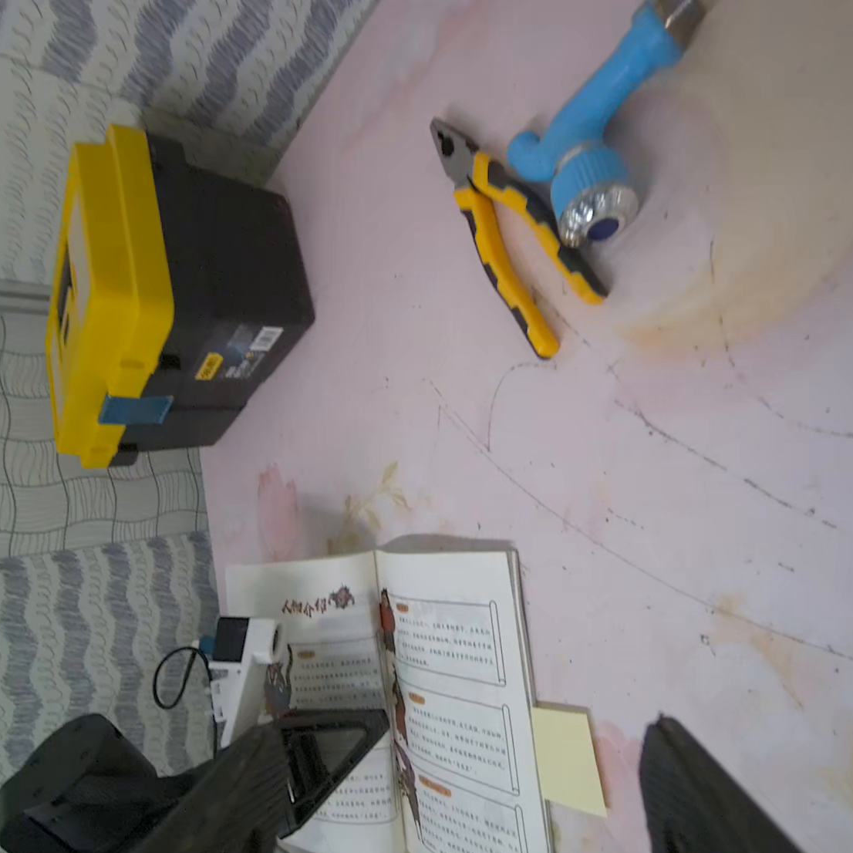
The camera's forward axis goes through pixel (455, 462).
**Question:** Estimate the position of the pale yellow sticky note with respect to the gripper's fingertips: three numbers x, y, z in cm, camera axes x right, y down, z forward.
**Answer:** [6.3, 10.4, 21.2]

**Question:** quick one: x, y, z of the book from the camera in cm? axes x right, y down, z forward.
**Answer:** [-4.2, 13.2, 42.1]

